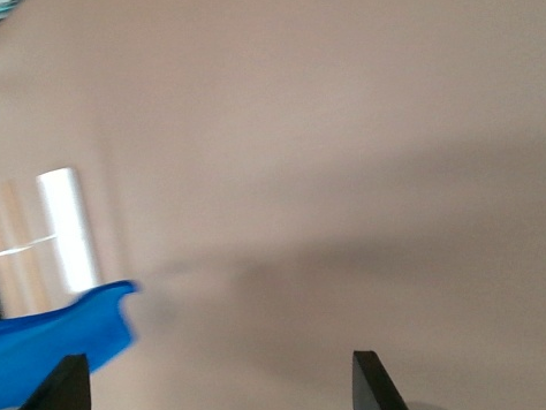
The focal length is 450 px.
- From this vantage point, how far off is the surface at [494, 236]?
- Roughly 15.1 in.
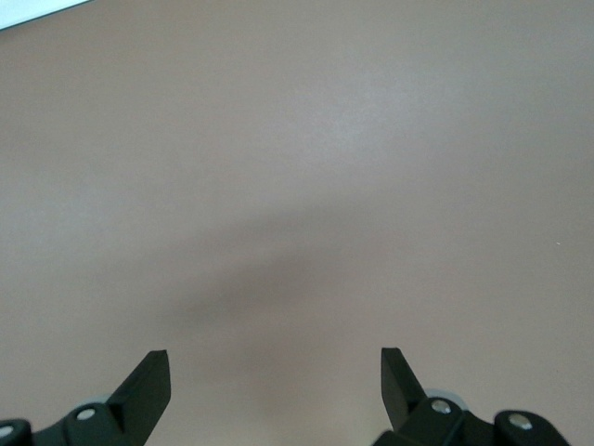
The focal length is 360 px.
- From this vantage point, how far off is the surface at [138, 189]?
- Roughly 24.1 in.
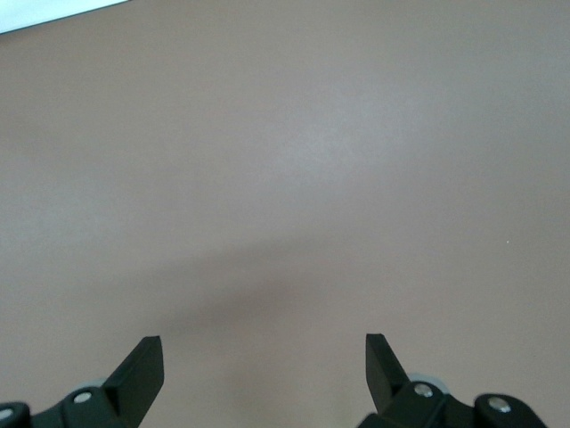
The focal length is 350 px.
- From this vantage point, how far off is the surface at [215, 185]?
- Roughly 25.1 in.
